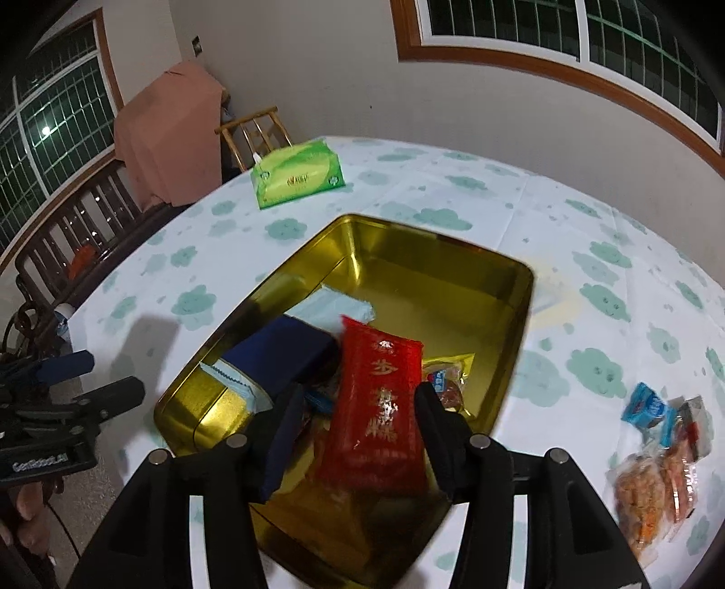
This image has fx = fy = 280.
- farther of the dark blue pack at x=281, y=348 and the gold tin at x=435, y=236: the gold tin
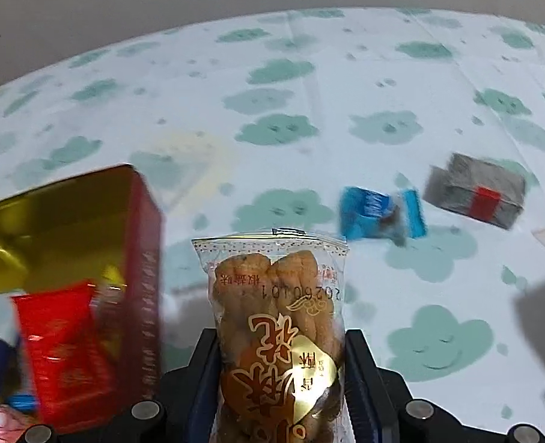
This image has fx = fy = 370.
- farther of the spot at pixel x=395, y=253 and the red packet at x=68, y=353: the spot at pixel x=395, y=253
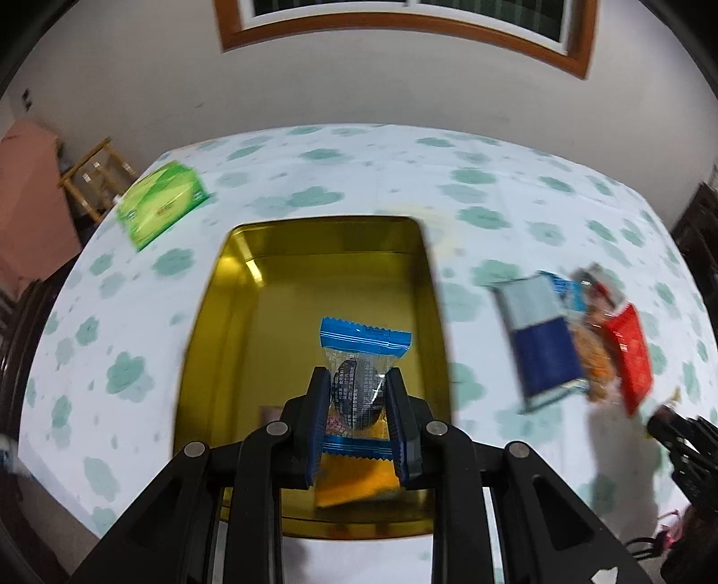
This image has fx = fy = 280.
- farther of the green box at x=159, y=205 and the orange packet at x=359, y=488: the green box
